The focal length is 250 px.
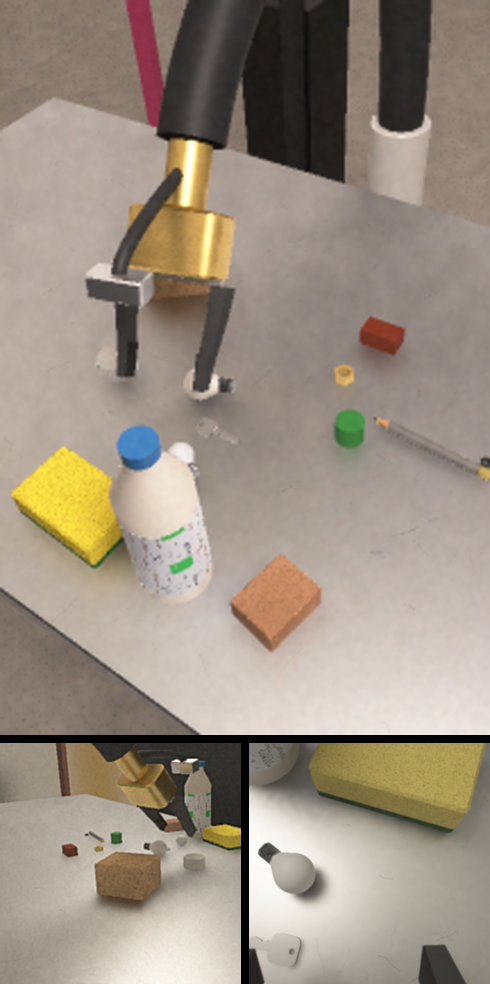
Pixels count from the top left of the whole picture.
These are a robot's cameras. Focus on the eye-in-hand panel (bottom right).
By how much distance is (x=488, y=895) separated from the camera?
17.6 cm

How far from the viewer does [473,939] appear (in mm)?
167

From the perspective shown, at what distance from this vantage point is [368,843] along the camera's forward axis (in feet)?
0.611

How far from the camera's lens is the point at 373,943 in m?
0.166

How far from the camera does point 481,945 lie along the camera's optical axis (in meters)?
0.166

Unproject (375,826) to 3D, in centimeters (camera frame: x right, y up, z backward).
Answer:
(0.5, 2.7, -19.0)

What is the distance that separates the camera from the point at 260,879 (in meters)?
0.178

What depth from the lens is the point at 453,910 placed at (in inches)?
6.80

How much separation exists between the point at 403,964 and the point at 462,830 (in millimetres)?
104

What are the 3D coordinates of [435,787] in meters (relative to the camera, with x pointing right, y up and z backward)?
(0.041, 0.047, -0.161)

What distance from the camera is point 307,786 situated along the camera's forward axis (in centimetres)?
19.9

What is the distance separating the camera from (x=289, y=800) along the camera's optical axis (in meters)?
0.196

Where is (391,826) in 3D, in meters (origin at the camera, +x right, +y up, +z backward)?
(0.017, 0.027, -0.190)
